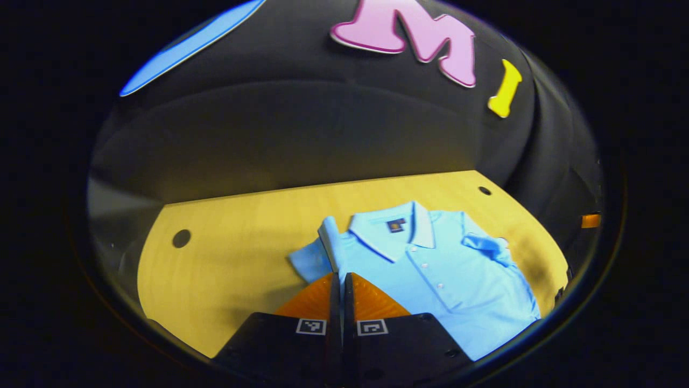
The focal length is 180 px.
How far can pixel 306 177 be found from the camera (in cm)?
35.0

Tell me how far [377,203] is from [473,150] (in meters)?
0.402

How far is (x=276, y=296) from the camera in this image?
18.7cm

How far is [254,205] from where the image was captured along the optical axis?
1.071 ft

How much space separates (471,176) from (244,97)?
0.741 meters

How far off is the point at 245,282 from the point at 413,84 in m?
0.458

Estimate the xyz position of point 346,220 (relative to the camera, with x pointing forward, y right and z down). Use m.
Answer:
(0.321, 0.006, 0.048)

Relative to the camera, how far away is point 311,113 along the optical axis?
0.747 feet

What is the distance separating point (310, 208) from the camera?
337mm

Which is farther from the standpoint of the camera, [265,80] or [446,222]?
[446,222]

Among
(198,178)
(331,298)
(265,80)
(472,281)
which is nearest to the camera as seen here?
(331,298)

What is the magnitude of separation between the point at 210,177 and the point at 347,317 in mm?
341

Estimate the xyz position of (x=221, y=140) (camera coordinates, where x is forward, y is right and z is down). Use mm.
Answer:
(211, -196, -104)

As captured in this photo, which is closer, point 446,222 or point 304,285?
point 304,285

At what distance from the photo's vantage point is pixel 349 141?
0.980 feet

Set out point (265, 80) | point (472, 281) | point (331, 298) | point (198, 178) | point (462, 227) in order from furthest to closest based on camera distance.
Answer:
point (462, 227) → point (198, 178) → point (472, 281) → point (265, 80) → point (331, 298)

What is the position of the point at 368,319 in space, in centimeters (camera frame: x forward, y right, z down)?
(6.9, 1.3, 7.3)

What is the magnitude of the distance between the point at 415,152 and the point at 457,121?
0.151 metres

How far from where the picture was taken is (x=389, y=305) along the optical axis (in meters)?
0.083

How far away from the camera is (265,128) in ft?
0.732

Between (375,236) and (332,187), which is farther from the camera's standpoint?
(332,187)

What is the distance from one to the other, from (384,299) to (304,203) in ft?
0.924

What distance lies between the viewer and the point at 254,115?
0.200 metres
